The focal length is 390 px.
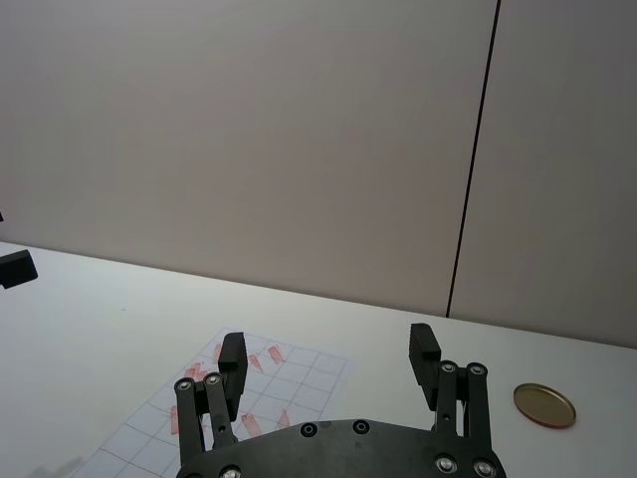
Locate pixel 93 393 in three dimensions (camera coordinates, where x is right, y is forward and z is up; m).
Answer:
(-0.271, 0.468, -0.187)

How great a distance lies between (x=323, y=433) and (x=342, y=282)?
54.3cm

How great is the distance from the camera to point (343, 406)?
0.454 metres

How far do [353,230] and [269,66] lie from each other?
0.269 metres

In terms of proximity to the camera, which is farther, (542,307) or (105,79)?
(105,79)

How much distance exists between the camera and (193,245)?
0.704 metres

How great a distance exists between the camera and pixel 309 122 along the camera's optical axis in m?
0.568

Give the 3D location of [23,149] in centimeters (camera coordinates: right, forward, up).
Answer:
(-55.5, 73.1, 16.8)

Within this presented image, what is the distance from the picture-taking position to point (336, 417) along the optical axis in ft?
1.443

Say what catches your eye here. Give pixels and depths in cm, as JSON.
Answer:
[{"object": "disc", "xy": [544, 406], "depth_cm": 45.0}]

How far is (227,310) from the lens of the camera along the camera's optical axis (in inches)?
24.32

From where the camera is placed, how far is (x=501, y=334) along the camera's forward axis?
57.4cm

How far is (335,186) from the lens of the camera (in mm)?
592

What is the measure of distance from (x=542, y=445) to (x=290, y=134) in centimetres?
49.6

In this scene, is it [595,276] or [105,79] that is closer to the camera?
[595,276]

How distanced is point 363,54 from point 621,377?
0.534 m

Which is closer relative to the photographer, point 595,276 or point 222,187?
point 595,276

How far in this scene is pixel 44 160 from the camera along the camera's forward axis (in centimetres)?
72.8
